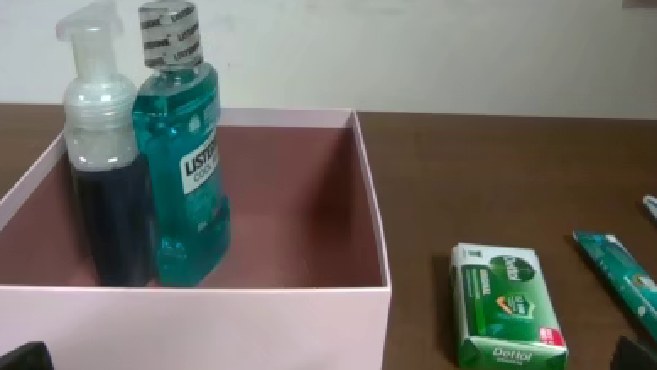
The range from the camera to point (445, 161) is 53.2 centimetres.
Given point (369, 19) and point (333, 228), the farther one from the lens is point (369, 19).
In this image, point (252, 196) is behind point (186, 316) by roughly 19.5 centimetres.
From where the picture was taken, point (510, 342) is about 29.9 centimetres away.
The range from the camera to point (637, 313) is 34.5 centimetres.
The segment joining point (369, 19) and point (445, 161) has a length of 17.3 centimetres.
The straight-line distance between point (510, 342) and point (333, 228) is 16.6 centimetres.
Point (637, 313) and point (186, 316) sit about 27.8 centimetres from each other.
